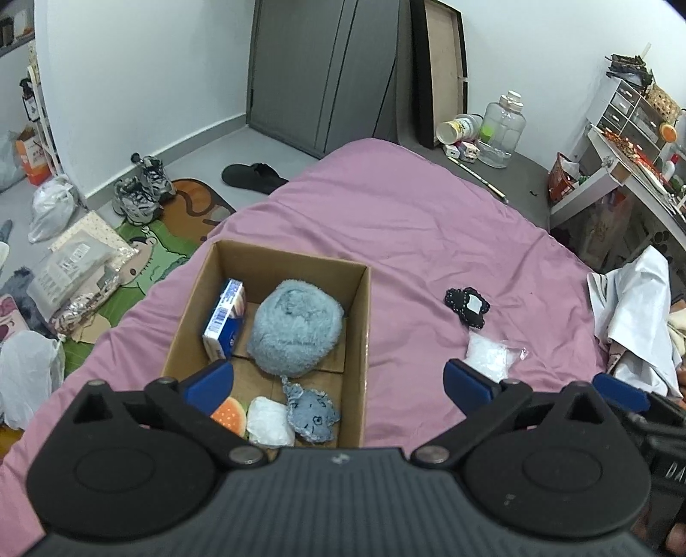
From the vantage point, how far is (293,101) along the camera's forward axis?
4.181 feet

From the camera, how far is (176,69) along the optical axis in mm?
937

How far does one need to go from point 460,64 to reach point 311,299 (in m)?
0.98

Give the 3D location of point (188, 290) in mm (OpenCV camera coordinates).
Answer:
(-179, 6, 349)

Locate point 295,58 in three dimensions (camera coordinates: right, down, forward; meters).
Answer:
(-0.189, -0.980, 1.109)

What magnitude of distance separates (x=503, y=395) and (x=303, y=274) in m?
0.25

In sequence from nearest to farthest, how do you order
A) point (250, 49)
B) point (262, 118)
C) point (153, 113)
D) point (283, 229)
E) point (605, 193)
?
point (283, 229), point (605, 193), point (153, 113), point (250, 49), point (262, 118)

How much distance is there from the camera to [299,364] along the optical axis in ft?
0.92

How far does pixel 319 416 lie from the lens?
0.26 m

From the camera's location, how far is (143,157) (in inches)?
42.42

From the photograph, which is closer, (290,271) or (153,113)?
(290,271)

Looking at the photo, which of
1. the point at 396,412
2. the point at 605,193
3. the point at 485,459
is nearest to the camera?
the point at 485,459

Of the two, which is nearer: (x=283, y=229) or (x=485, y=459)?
(x=485, y=459)

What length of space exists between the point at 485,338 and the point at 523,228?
0.31m

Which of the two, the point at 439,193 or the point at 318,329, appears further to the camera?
the point at 439,193

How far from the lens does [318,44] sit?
101.8 cm

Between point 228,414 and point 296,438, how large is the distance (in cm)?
6.4

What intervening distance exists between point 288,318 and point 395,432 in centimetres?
15.9

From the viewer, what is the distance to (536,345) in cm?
39.0

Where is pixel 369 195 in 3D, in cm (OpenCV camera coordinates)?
(4.9, -14.9, 51.0)

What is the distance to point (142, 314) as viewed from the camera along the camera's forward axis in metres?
0.32

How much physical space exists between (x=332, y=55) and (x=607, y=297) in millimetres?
1230

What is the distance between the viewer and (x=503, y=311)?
1.363 ft
